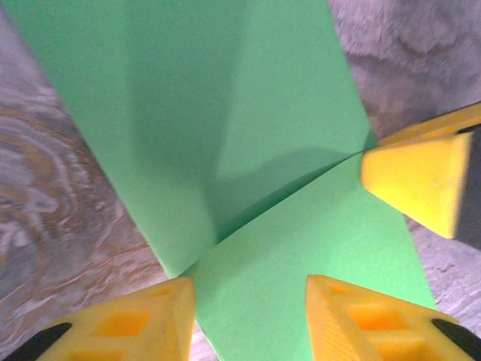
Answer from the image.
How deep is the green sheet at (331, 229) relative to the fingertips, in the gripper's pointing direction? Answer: 3.5cm
